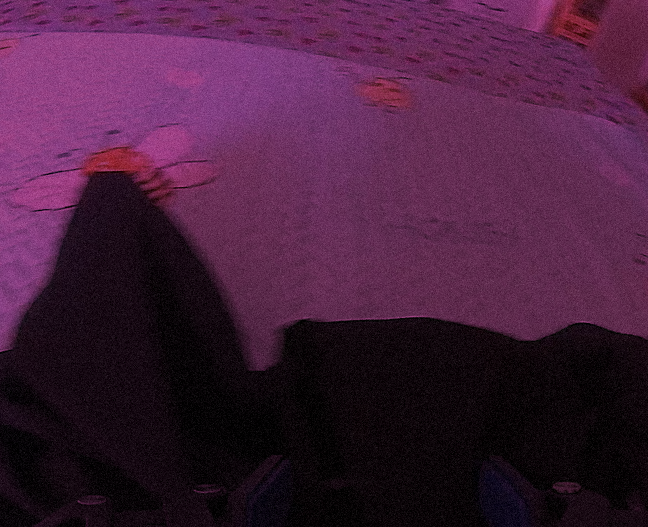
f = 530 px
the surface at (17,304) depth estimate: 0.292 metres.
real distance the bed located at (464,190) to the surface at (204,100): 0.294 metres.
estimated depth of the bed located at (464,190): 0.500 metres.
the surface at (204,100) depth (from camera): 0.553 metres.
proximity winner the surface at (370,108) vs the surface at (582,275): The surface at (582,275).
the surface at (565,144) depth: 0.679 metres.
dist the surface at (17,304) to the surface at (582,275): 0.445 metres.
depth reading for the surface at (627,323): 0.389 metres.
